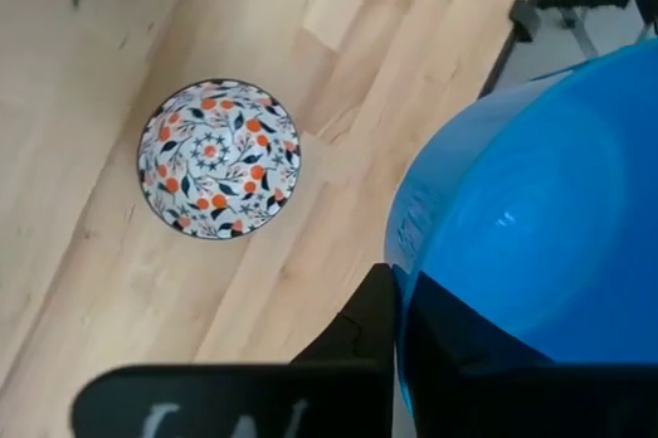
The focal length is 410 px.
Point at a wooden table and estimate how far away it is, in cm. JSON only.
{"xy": [57, 61], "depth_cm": 27.3}
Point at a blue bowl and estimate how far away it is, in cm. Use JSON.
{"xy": [585, 224], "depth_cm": 14.9}
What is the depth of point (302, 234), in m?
0.43
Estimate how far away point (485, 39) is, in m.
0.49
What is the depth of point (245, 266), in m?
0.40
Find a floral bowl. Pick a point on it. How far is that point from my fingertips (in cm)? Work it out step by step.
Where the fingertips would meet: at (398, 286), depth ≈ 11.0 cm
Floral bowl: at (218, 160), depth ≈ 34.6 cm
Ahead = object depth − fingertip depth = 34.6 − 11.0 = 23.6 cm
Right of the fingertips ≈ -13.1 cm
Down from the fingertips ≈ -6.6 cm
Distance = √(ahead² + right² + down²) = √(23.6² + (-13.1)² + (-6.6)²) = 27.8 cm
